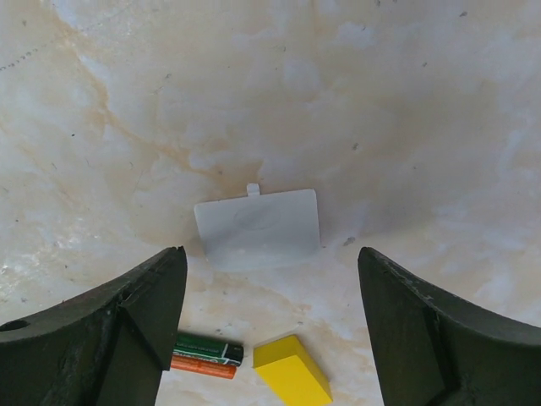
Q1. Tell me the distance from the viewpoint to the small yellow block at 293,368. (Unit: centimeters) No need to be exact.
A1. approx. 19 cm

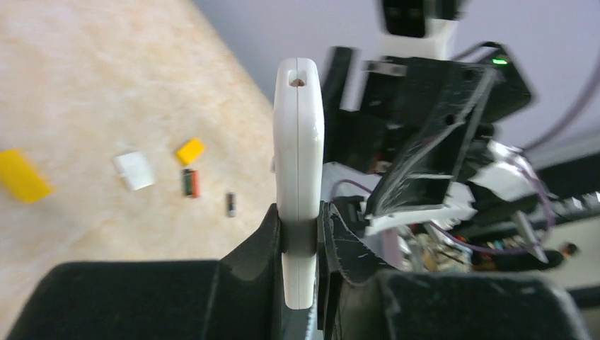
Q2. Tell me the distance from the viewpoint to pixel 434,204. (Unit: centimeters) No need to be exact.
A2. approx. 22 cm

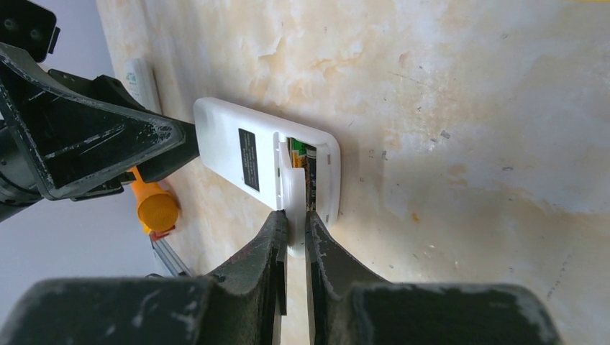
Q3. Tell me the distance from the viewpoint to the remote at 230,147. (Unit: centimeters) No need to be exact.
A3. approx. 20 cm

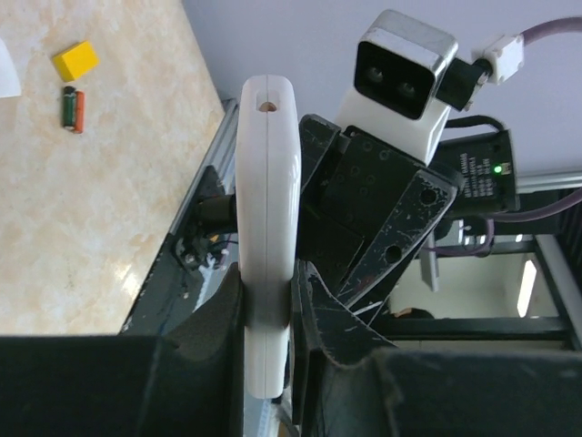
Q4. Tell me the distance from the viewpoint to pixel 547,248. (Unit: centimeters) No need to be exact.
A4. approx. 423 cm

